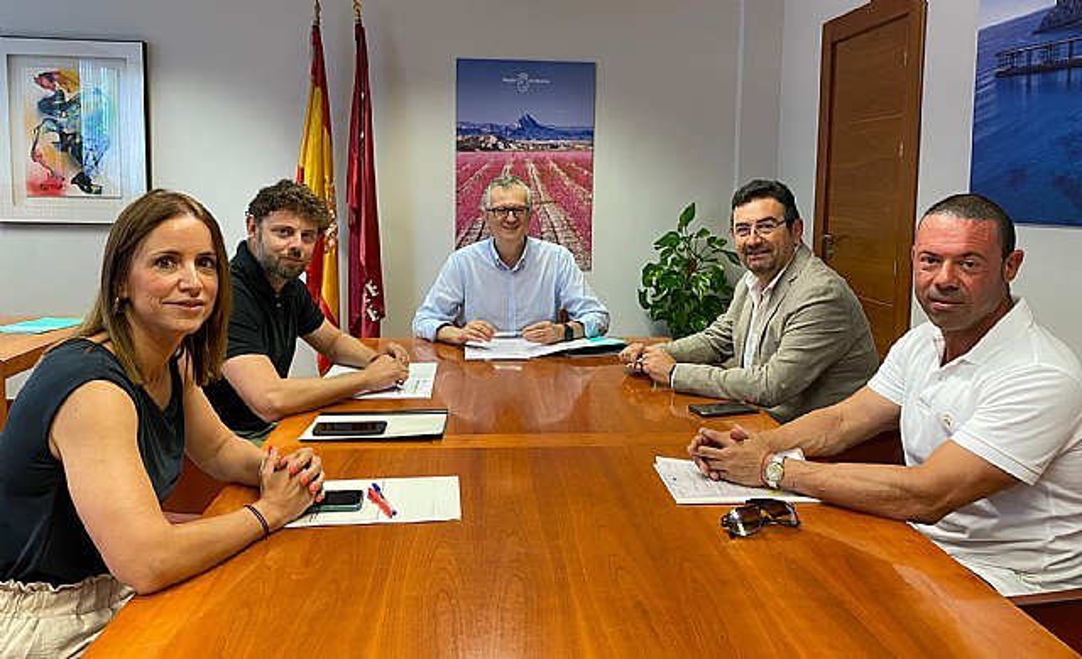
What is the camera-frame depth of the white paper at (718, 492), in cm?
172.1
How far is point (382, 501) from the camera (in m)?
1.633
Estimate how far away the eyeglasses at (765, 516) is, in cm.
153.4
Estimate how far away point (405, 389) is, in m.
2.627
